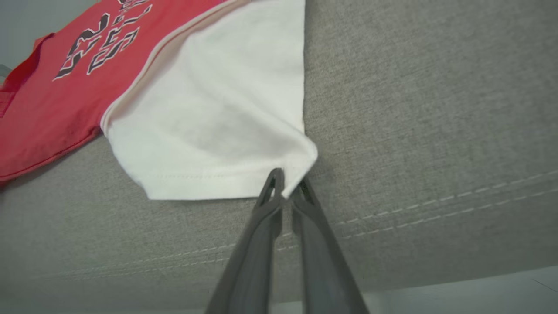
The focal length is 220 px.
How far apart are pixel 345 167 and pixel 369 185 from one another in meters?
0.013

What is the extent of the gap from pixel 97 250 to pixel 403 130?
212 mm

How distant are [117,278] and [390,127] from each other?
0.642ft

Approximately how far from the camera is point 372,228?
0.093 metres

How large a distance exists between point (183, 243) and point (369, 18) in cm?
16.2

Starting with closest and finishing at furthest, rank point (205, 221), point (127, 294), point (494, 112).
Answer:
point (494, 112) < point (205, 221) < point (127, 294)

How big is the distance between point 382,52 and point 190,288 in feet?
0.553

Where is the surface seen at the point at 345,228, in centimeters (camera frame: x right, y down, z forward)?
(3.0, 3.3, 9.6)

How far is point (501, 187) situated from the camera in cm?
7.8

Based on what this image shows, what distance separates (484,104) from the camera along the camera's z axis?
8.1cm

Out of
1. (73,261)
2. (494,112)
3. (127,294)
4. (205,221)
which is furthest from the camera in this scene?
(73,261)

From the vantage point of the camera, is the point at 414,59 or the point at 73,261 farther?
the point at 73,261

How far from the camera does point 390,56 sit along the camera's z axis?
0.327 feet

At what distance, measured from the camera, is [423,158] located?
0.087 meters

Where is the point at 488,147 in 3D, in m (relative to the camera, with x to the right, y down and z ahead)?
(0.081, -0.003, 0.079)

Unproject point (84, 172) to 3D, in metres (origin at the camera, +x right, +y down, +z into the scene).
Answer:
(-0.159, 0.013, 0.169)

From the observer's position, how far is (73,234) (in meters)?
0.164

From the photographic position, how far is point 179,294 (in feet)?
0.428

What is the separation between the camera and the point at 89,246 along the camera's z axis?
0.509 ft

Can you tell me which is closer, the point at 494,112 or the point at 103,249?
the point at 494,112

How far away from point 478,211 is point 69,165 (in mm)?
279

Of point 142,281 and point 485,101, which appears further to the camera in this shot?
point 142,281

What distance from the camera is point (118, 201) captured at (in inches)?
5.86
